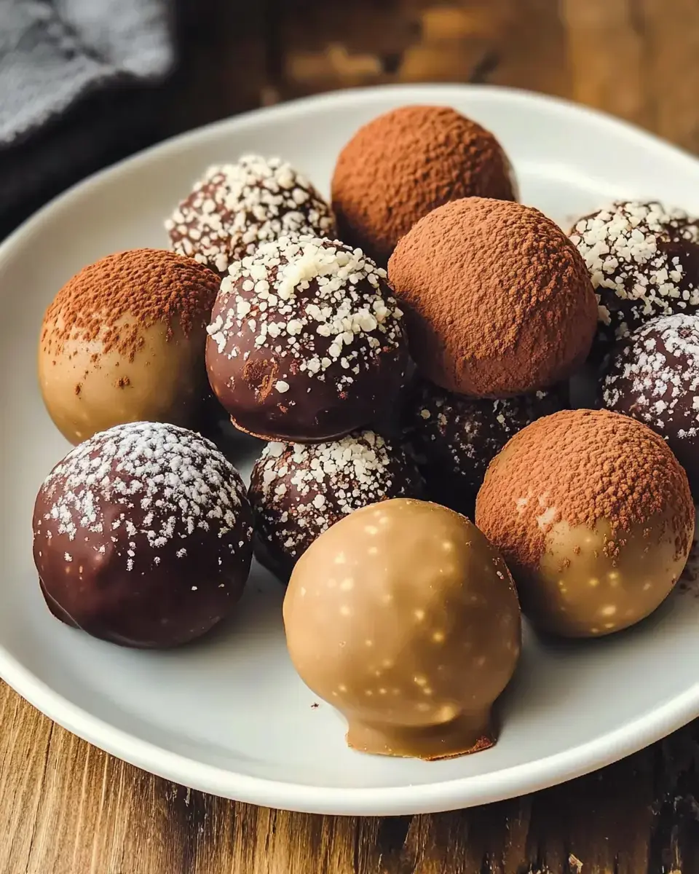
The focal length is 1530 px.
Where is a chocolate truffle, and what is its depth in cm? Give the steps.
Position in the image: (406, 628)
Endpoints: (364, 507), (448, 755)
Size in the image = √((448 − 364)² + (755 − 507)²) = 262 px
Physical size ≈ 3.3 cm
Depth = focal length × physical size ÷ size in the image = 1530 × 3.3 ÷ 262 = 19.3 cm
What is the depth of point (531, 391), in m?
0.217
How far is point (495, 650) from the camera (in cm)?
19.1
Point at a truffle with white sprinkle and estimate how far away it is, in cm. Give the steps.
Position in the image: (143, 536)
Endpoints: (113, 641), (173, 425)
Size in the image = √((173 − 113)² + (641 − 425)²) = 224 px
Physical size ≈ 2.9 cm
Depth = focal length × physical size ÷ size in the image = 1530 × 2.9 ÷ 224 = 19.8 cm
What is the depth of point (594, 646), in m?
0.206
